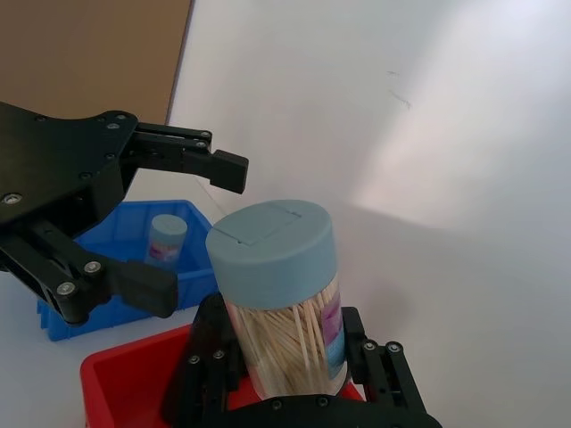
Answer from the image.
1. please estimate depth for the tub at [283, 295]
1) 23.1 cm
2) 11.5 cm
2
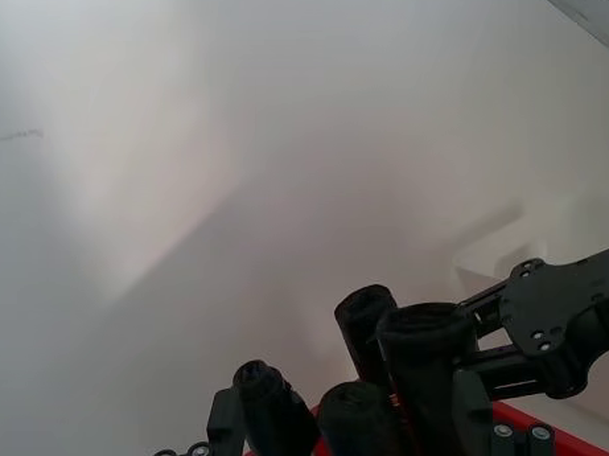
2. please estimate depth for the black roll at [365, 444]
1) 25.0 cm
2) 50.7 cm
1
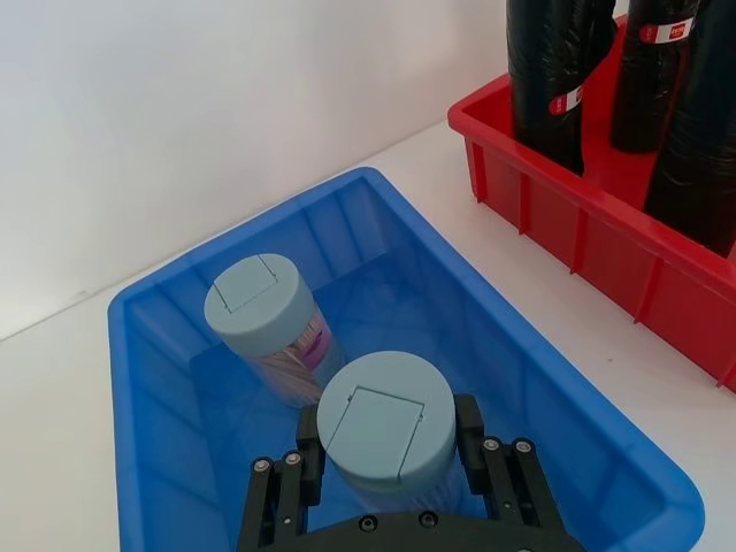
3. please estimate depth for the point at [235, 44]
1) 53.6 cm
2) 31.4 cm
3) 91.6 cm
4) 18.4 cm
2
